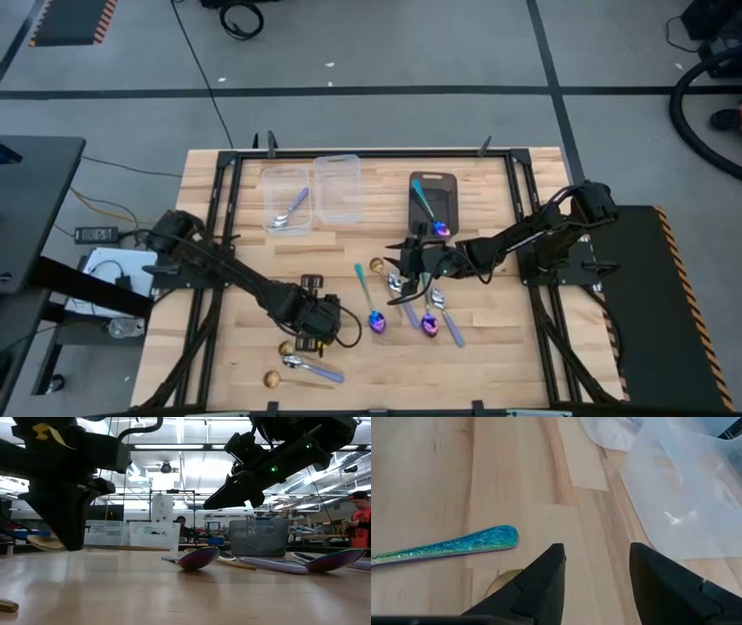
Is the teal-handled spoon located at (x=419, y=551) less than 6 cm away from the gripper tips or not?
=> No
